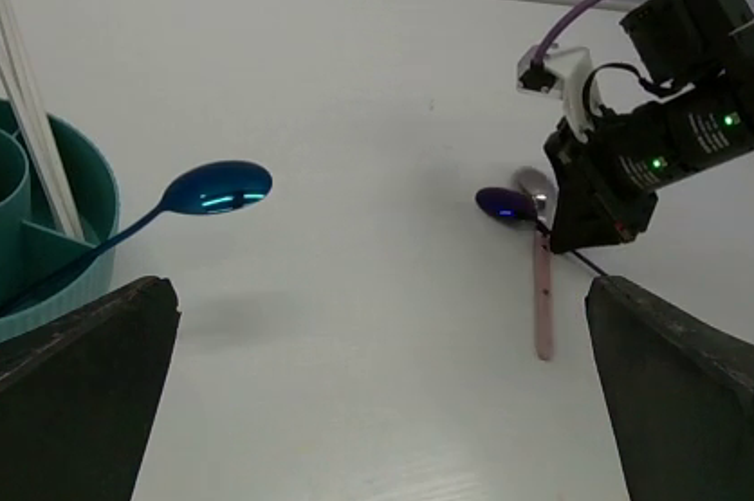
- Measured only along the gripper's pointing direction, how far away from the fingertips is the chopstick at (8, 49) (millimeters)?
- Still 223 millimeters.
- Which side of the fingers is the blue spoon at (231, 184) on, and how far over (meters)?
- For the blue spoon at (231, 184): 0.085 meters left.
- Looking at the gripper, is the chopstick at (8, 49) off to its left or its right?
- Pretty sure it's left.
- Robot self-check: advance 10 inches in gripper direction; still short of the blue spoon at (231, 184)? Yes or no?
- No
